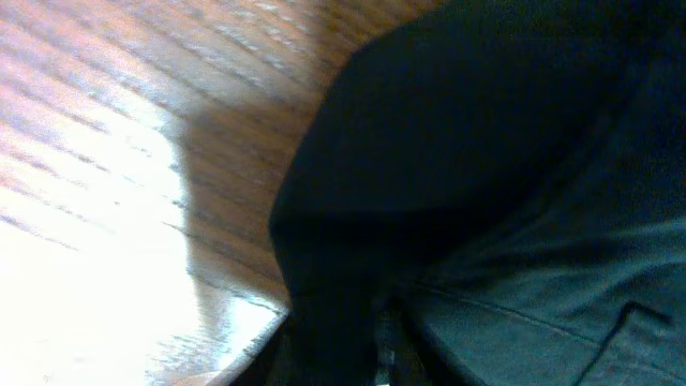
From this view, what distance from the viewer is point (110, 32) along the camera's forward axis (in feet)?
0.220

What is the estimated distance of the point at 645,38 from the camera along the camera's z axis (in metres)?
0.079

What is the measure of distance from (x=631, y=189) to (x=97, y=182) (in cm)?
13.4

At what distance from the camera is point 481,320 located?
0.104 m

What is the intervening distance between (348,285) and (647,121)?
87 mm

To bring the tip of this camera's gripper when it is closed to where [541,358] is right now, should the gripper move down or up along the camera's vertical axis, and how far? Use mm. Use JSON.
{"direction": "down", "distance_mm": 21}

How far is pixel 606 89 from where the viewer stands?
0.270ft

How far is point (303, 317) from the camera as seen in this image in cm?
9.3

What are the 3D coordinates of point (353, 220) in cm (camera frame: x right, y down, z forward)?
(0.2, 0.7, 8.6)

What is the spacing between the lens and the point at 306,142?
78 mm

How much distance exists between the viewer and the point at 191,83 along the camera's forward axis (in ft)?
0.237

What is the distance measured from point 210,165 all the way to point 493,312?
0.292 feet

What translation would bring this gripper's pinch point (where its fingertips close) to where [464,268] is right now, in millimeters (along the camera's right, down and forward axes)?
(34, -13, 1)

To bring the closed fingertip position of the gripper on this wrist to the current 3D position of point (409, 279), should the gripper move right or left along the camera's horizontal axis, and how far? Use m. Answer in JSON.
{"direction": "right", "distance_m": 0.018}

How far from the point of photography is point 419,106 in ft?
0.255

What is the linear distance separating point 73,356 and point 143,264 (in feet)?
0.117

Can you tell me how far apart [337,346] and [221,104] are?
0.070 m

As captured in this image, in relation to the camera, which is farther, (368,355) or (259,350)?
(368,355)

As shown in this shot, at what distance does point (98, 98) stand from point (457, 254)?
0.301 feet

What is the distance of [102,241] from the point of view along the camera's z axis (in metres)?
0.082

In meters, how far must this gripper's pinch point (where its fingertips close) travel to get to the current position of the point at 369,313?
0.007

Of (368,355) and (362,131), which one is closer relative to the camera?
(362,131)

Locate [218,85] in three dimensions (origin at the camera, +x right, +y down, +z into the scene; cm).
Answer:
(-2.7, -2.3, 7.3)

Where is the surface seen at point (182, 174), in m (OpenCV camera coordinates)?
(-0.037, -0.004, 0.079)
